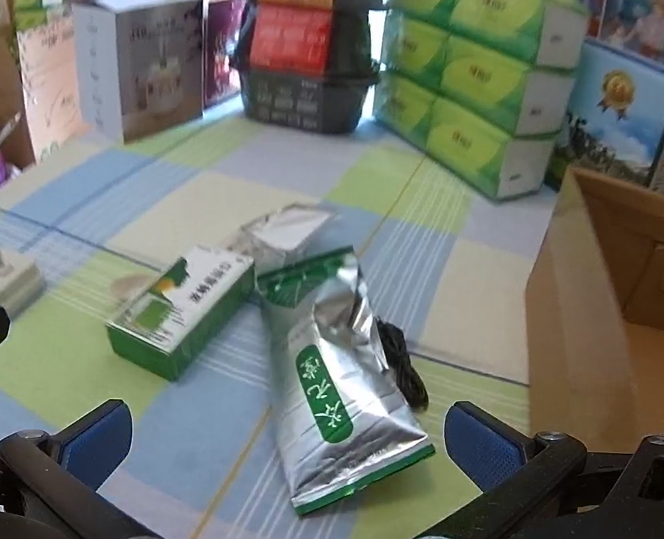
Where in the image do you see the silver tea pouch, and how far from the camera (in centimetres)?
(343, 378), 28.0 centimeters
